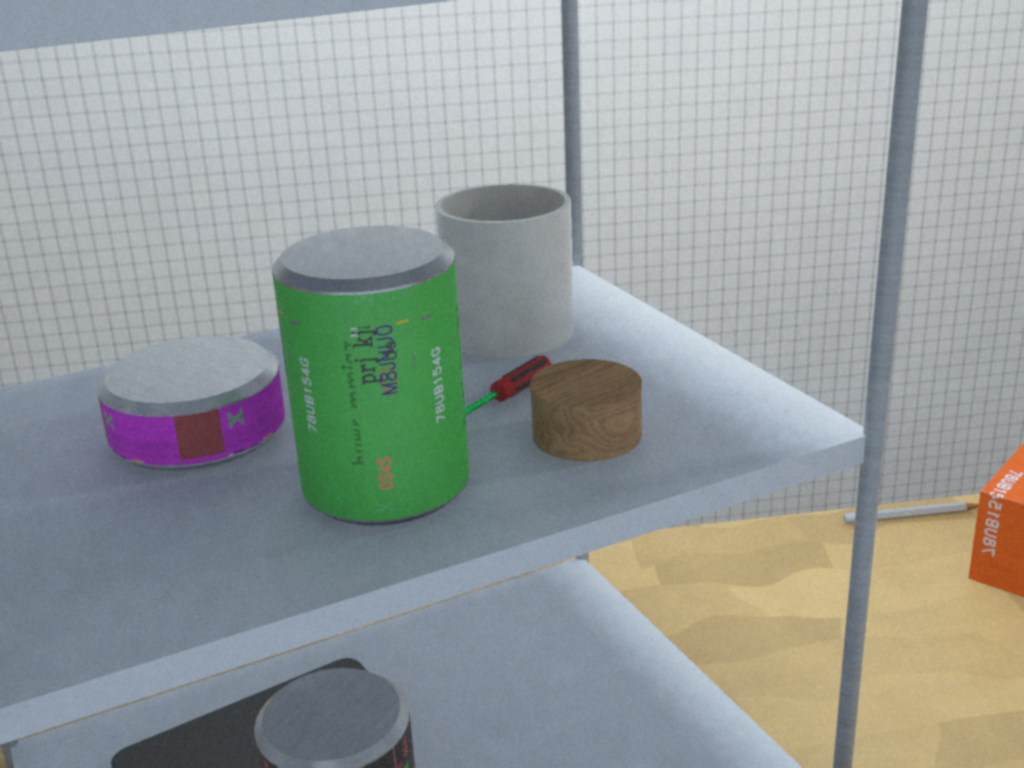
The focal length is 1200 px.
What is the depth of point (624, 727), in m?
0.719
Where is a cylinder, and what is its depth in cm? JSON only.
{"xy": [586, 409], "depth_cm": 53.6}
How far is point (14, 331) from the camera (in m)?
1.068
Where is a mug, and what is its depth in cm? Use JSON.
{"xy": [510, 267], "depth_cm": 63.4}
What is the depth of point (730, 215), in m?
1.112
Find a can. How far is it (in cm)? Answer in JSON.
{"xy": [374, 372], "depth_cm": 47.1}
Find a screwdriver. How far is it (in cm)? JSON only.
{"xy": [512, 382], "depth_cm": 60.6}
